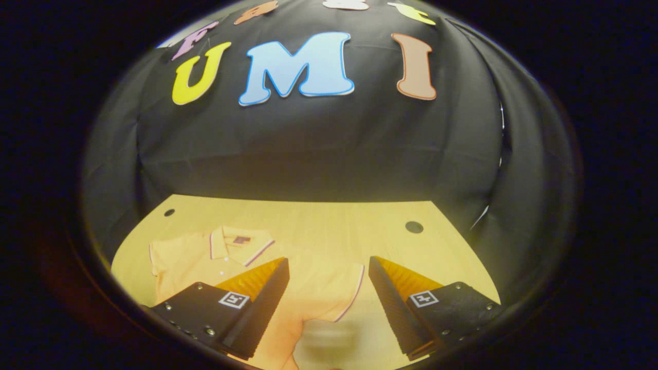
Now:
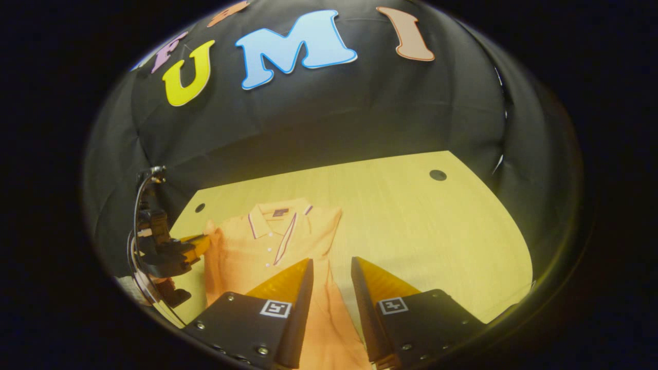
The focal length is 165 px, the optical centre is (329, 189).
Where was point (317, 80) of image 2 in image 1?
[309, 109]
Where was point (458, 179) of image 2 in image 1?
[435, 232]
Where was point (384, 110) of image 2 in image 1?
[371, 151]
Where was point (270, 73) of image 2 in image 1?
[267, 92]
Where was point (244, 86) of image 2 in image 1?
[241, 101]
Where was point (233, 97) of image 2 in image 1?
[228, 110]
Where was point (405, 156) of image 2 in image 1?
[384, 201]
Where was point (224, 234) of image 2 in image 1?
[184, 246]
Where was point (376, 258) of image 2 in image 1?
[326, 306]
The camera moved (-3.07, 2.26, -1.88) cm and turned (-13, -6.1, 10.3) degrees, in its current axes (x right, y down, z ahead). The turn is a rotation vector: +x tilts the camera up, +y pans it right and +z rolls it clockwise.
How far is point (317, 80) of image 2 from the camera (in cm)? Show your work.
Match in image 1: (309, 109)
Lens distortion: too large to triangulate
Estimated depth ≈ 38.3 cm
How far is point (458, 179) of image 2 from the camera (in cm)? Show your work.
Match in image 1: (435, 232)
Lens distortion: too large to triangulate
Estimated depth ≈ 38.4 cm
